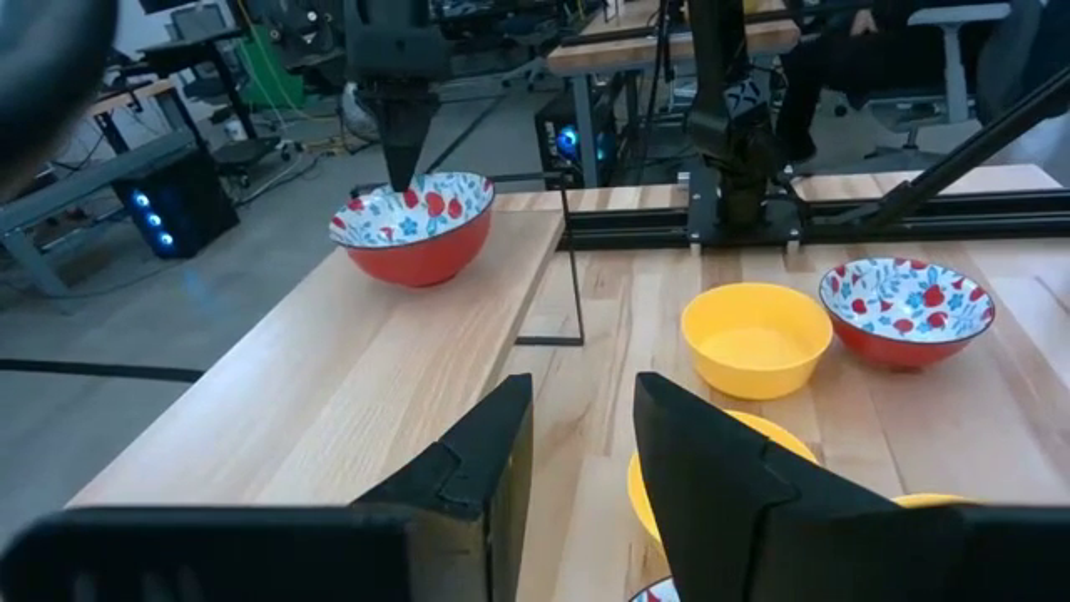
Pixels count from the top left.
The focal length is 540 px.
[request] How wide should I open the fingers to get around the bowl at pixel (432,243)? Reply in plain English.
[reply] 0.10m
